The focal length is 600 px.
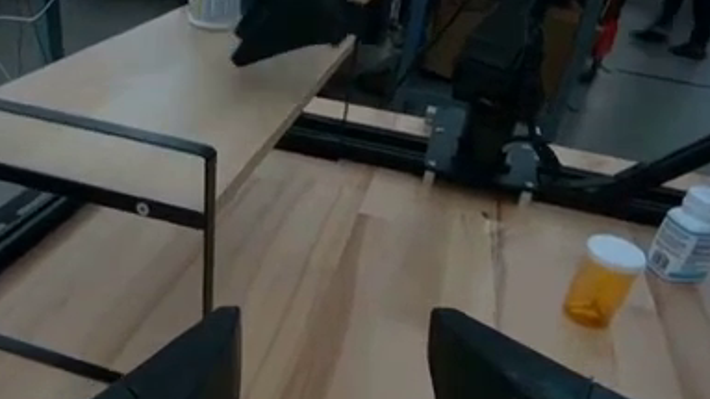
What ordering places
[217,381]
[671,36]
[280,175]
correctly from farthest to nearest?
[671,36], [280,175], [217,381]

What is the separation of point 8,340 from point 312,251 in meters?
0.26

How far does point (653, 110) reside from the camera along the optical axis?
357.4 centimetres

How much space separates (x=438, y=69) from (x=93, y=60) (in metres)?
2.60

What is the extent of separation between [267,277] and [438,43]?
255.1 cm

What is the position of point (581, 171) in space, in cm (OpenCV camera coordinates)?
(26.0, -3.1, 73.1)

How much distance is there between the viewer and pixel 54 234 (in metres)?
0.50

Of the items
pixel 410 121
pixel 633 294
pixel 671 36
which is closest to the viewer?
pixel 633 294

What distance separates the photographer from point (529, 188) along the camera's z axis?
2.254 ft

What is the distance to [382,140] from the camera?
2.452ft

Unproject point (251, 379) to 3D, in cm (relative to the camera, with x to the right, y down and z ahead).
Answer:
(-7.1, 12.2, 39.6)

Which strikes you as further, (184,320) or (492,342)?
(184,320)

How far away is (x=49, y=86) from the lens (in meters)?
0.41

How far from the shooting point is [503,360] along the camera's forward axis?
83mm

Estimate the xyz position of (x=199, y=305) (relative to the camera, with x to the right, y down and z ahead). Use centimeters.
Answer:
(-12.1, 8.2, 45.2)

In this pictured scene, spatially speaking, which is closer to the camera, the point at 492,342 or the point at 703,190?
the point at 492,342

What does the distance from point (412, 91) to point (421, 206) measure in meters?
2.29

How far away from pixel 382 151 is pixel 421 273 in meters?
0.22

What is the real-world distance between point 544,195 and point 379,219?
206mm

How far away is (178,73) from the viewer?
0.47 meters

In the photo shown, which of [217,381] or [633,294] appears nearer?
[217,381]

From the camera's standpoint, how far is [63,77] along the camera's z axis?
431 mm

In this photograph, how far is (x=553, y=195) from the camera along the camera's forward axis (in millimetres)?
696
